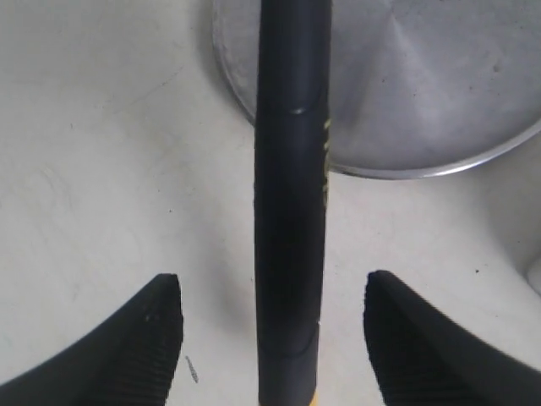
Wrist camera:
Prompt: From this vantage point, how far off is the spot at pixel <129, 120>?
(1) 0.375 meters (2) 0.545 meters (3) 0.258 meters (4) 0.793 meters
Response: 3

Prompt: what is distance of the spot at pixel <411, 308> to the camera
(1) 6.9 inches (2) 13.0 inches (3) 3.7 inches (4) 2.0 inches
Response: 3

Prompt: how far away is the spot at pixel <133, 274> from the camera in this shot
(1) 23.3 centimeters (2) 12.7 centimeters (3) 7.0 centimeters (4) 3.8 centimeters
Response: 1

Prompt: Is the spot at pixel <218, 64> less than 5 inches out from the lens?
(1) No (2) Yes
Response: 1

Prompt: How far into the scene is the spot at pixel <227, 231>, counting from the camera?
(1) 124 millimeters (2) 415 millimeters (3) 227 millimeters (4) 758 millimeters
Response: 3

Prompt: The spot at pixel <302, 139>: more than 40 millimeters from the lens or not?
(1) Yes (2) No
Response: 1

